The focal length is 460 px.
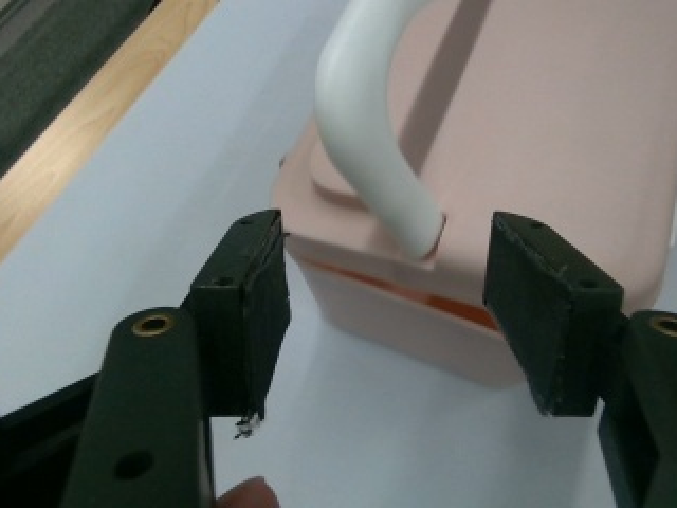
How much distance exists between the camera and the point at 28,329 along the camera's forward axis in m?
0.351

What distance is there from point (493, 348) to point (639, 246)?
0.093m

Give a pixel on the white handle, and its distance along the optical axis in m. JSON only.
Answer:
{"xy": [369, 128], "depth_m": 0.123}

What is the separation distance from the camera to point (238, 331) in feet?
0.260

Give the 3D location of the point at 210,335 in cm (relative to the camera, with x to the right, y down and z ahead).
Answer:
(-2.2, 1.4, 8.0)

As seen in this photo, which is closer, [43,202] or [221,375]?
[221,375]

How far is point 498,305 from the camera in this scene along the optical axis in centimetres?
10.5

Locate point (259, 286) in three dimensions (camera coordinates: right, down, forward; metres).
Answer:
(-0.014, 0.006, 0.085)

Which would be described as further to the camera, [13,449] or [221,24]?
[221,24]

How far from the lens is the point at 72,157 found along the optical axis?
0.439m

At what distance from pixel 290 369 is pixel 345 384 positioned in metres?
0.039

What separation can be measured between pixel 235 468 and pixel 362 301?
0.150m

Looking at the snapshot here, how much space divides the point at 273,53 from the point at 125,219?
0.206 m

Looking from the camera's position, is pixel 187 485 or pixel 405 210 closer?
pixel 187 485

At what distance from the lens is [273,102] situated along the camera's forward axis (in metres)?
0.418

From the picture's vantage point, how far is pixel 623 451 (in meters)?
0.068

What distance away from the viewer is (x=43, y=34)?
4.731 ft

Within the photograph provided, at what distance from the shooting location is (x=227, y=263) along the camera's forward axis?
0.280 ft
